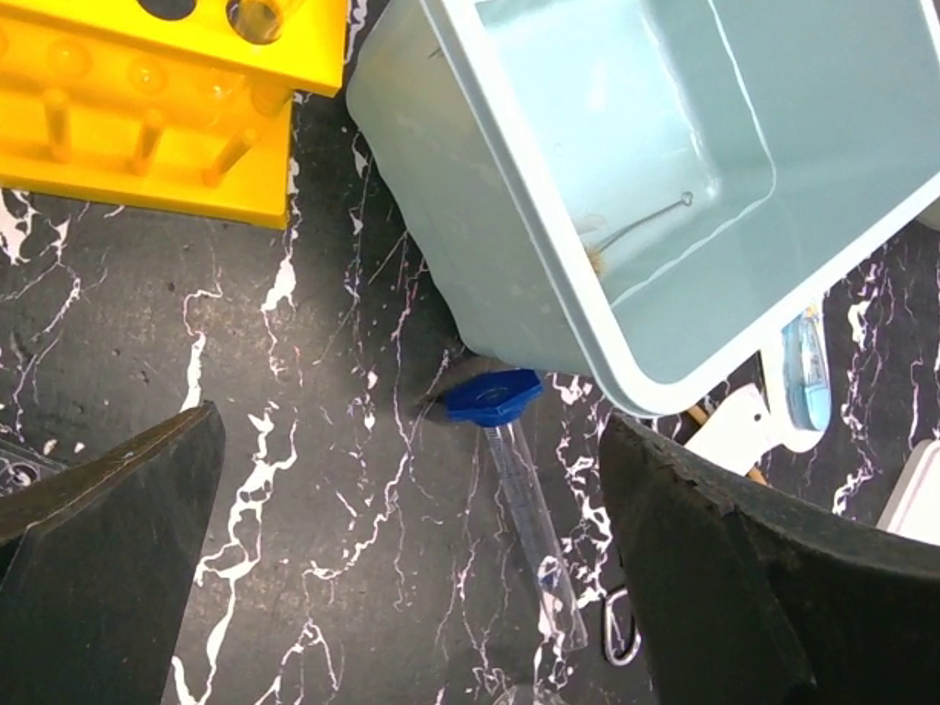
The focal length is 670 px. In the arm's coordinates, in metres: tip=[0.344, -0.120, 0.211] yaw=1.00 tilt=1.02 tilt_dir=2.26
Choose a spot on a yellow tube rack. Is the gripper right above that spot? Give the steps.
Yellow tube rack: at (39, 154)
Where the gripper would land: (231, 404)
Offset right in the image ≈ -0.085 m
Offset up in the image ≈ 0.107 m
Image right, in the arm's axes = (cos(yaw), sin(yaw)) = (cos(1.00), sin(1.00)) = (0.540, 0.841)
Image up, in the arm's axes = (-sin(yaw), cos(yaw)) = (-0.841, 0.540)
Move = offset right · image right + offset up · image up = -0.085 · (0.540, 0.841) + 0.107 · (-0.841, 0.540) = (-0.136, -0.014) m
Target = tip + move = (0.344, -0.120) + (-0.136, -0.014) = (0.208, -0.134) m
Distance to move = √((-0.136)² + (-0.014)²) = 0.137 m
Lined up (within 0.02 m)? 0.137 ≥ 0.02, so no
